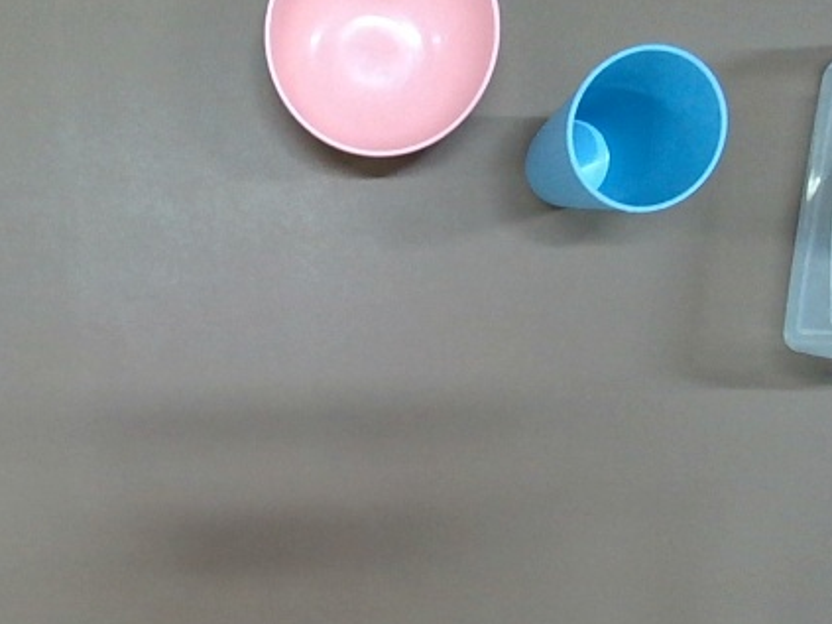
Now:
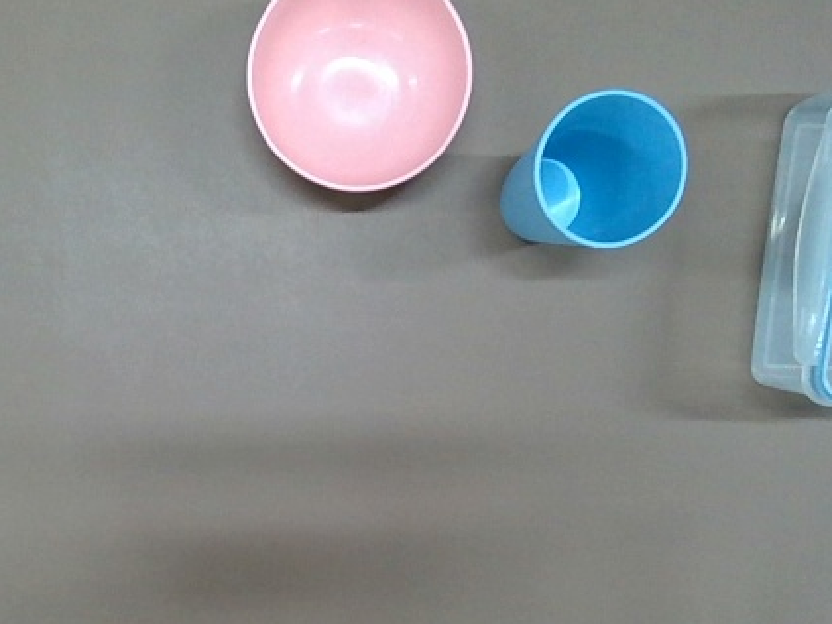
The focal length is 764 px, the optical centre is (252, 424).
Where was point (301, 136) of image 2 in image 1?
[321, 99]
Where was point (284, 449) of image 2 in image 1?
[304, 423]
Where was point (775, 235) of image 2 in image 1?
[811, 196]
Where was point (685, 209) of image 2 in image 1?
[720, 169]
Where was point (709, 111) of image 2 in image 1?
[746, 65]
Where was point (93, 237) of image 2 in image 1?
[106, 207]
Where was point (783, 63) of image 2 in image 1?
[826, 13]
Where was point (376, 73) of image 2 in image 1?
[398, 32]
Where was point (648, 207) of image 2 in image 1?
[683, 168]
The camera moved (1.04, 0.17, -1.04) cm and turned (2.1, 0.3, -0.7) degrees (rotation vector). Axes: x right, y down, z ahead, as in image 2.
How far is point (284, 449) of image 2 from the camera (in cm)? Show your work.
In image 1: (304, 423)
Lens distortion: small
Without the rotation = (304, 423) rotated by (-2.1, -0.3, 0.7) degrees = (300, 452)
Shift in x = 300 - 284 = 16 px
Pixels from centre = 300 - 252 = 48 px
Depth = (focal length * move right - pixels from centre * move ahead) / shift = (764 * 1.04 - 48 * (-1.04)) / 16 = (794.56 - (-49.92)) / 16 = 844.48 / 16 = 52.8 cm
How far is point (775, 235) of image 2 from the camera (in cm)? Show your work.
In image 1: (811, 196)
Lens distortion: small
Without the rotation = (811, 196) rotated by (-2.1, -0.3, 0.7) degrees = (802, 234)
Shift in x = 802 - 775 = 27 px
Pixels from centre = 802 - 252 = 550 px
Depth = (focal length * move right - pixels from centre * move ahead) / shift = (764 * 1.04 - 550 * (-1.04)) / 27 = (794.56 - (-572)) / 27 = 1366.56 / 27 = 50.6 cm
